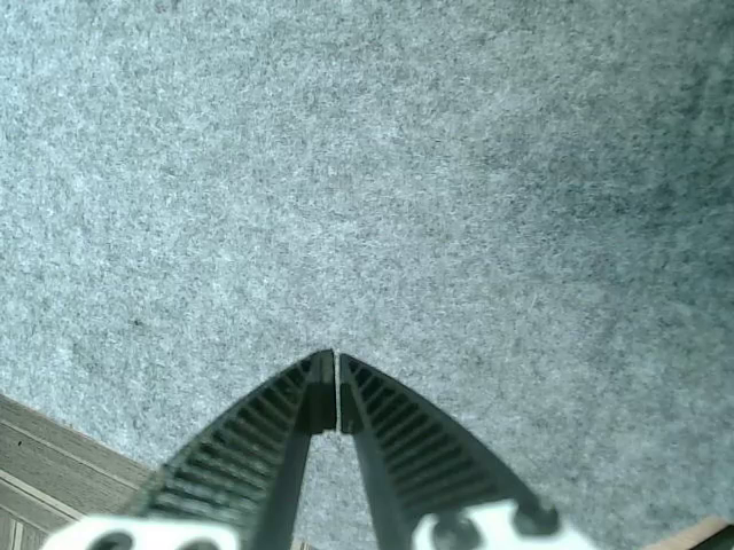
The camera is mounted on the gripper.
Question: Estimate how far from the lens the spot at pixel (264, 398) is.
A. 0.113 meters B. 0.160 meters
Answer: A. 0.113 meters

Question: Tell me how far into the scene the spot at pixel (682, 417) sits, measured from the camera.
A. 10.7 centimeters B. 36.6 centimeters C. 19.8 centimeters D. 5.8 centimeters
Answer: C. 19.8 centimeters

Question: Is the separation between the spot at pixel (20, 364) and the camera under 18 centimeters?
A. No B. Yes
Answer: A. No

